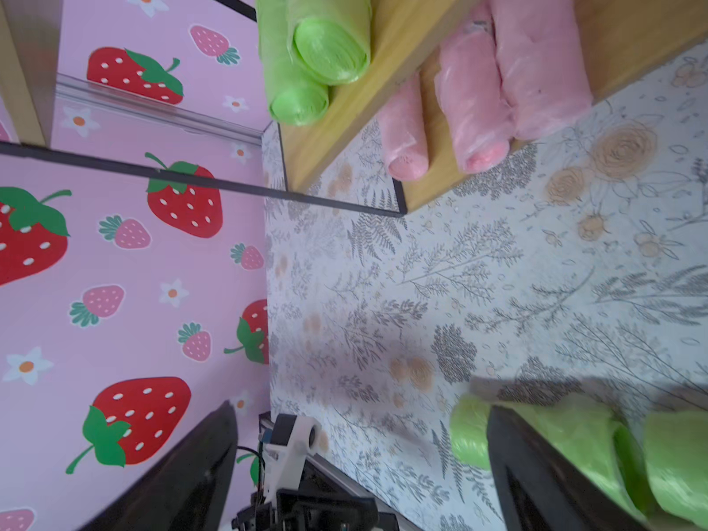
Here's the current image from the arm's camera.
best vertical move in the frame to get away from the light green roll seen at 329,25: down
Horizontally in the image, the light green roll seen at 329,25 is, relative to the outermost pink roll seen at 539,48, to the left.
